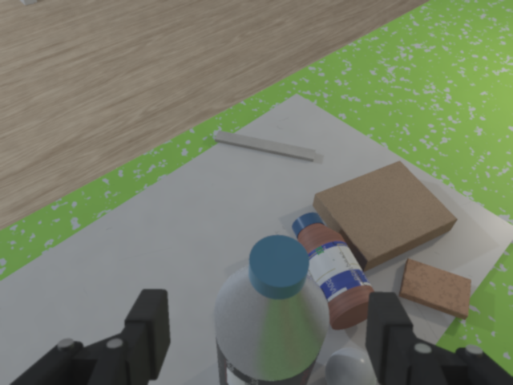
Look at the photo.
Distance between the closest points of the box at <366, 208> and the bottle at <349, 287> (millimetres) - 10 mm
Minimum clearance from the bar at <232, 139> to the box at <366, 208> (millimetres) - 57 mm
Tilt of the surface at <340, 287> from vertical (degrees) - 65°
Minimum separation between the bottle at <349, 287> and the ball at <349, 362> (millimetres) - 21 mm
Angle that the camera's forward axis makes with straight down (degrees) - 40°
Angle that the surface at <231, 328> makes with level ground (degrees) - 60°
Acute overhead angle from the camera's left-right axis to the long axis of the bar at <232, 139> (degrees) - 14°
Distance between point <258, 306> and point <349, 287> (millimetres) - 160 mm
